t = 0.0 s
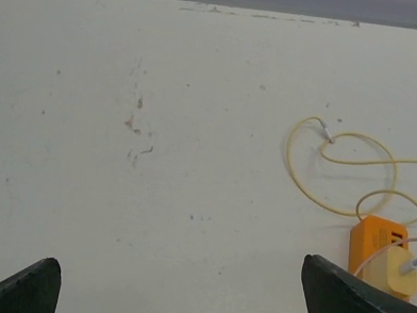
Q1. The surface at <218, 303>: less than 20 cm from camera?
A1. no

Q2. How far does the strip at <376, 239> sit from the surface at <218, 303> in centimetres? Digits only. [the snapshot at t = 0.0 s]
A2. 17.3

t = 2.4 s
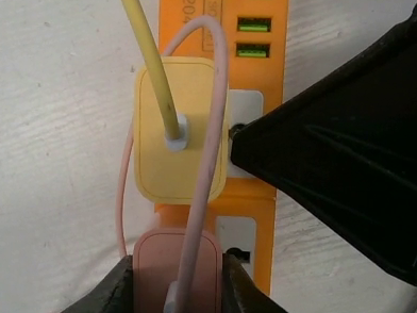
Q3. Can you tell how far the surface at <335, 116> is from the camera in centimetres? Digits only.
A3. 12.2

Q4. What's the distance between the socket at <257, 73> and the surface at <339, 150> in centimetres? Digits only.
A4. 5.2

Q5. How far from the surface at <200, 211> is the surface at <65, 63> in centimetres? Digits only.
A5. 11.7

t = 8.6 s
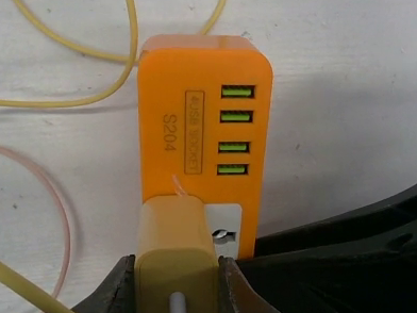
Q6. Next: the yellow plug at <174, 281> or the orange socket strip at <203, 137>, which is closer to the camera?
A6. yellow plug

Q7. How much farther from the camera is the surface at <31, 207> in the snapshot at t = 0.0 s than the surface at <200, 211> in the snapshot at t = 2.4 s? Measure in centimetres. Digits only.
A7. 27.3

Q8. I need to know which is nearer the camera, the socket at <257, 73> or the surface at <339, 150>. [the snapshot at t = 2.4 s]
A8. surface at <339, 150>

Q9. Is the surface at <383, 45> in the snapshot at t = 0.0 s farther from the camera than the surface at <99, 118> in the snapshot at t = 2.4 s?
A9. yes

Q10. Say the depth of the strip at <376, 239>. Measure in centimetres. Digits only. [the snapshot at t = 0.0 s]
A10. 41.1

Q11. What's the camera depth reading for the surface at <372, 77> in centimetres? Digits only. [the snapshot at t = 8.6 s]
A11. 24.9

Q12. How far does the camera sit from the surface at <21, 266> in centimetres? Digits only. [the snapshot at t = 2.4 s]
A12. 19.9

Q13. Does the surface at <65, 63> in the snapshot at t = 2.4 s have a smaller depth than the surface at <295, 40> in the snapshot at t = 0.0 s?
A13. yes

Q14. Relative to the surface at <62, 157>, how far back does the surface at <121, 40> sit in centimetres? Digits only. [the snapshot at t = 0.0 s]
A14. 11.7

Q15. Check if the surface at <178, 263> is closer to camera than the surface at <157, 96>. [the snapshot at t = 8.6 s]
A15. yes

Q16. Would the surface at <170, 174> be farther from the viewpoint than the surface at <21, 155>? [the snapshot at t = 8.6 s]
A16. no

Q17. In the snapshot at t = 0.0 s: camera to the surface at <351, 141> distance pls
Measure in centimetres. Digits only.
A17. 52.5

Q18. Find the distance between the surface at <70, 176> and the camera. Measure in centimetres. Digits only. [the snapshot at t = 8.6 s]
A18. 22.7

